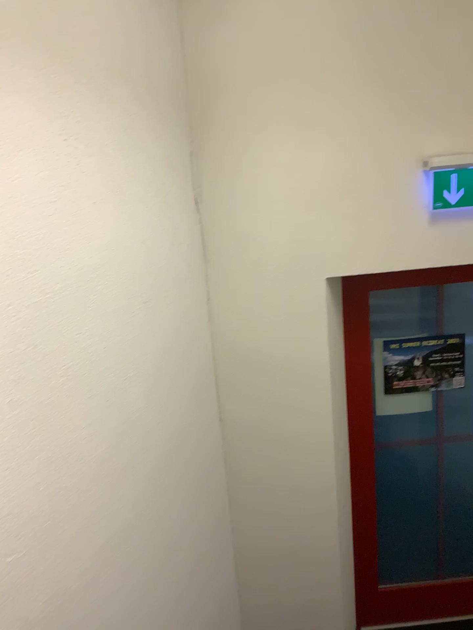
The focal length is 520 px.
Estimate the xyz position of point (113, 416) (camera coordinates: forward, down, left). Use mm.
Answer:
(1606, 331, 374)

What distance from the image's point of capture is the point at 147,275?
1.82 metres

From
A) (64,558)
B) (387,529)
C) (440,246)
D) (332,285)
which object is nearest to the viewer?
(64,558)

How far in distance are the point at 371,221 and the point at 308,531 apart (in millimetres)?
1466

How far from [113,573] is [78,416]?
54cm

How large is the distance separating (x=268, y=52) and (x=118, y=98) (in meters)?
0.72

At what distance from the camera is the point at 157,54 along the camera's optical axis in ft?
6.13

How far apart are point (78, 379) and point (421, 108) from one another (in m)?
1.68

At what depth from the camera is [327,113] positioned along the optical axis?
210 centimetres

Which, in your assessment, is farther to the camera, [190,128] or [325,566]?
[325,566]

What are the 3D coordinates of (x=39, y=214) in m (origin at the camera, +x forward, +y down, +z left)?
(1.30, -0.23, 0.49)

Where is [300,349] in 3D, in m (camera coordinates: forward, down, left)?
(2.29, 0.18, -0.28)

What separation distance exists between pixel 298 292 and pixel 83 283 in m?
1.04

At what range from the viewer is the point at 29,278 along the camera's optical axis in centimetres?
127

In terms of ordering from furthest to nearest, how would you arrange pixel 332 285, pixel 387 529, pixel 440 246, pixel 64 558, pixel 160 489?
pixel 387 529
pixel 332 285
pixel 440 246
pixel 160 489
pixel 64 558

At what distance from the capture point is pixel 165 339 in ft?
6.37

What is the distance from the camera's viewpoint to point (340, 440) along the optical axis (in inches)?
107

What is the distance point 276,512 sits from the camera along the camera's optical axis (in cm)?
246

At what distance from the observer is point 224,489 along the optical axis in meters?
2.42

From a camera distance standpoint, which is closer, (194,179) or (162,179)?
(162,179)

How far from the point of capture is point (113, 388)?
1608 millimetres

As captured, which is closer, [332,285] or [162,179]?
[162,179]

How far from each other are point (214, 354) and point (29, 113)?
4.25 feet
